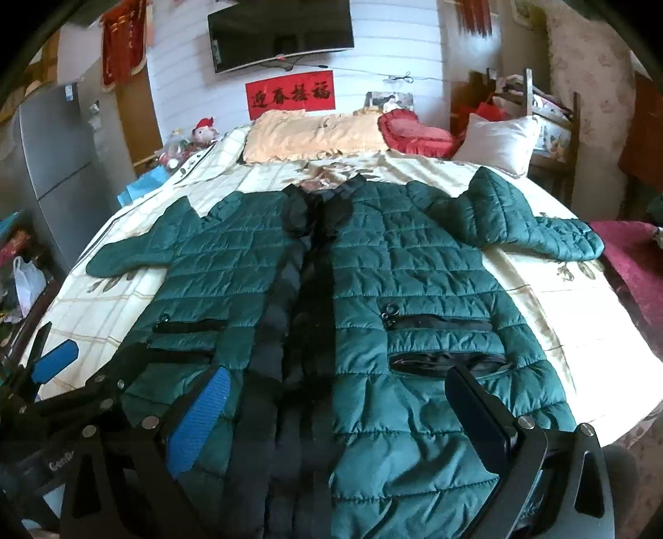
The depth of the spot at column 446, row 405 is 16.0 cm.
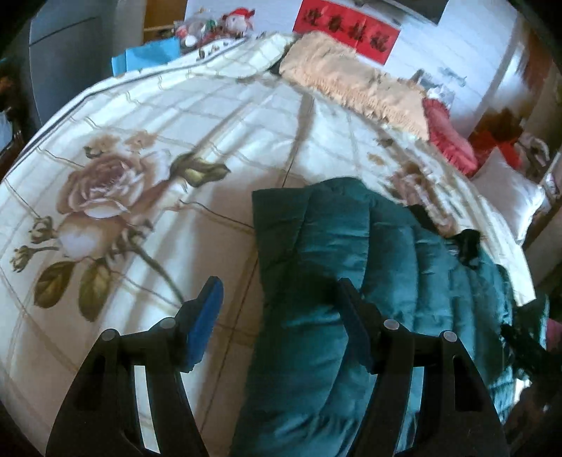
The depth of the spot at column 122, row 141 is 23.9 cm.
